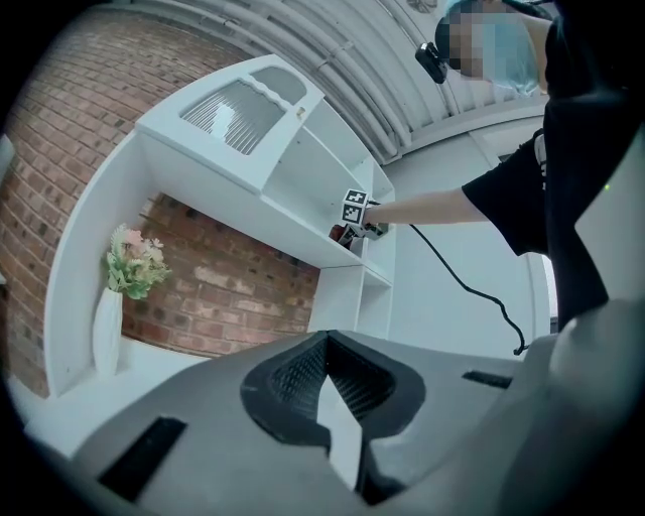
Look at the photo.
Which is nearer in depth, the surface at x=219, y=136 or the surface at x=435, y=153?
surface at x=219, y=136
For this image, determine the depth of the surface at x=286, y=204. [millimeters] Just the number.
617
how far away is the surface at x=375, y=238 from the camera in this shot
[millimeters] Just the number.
467
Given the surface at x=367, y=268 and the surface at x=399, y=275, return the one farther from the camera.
surface at x=399, y=275
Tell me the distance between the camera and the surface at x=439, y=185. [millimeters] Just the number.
1051
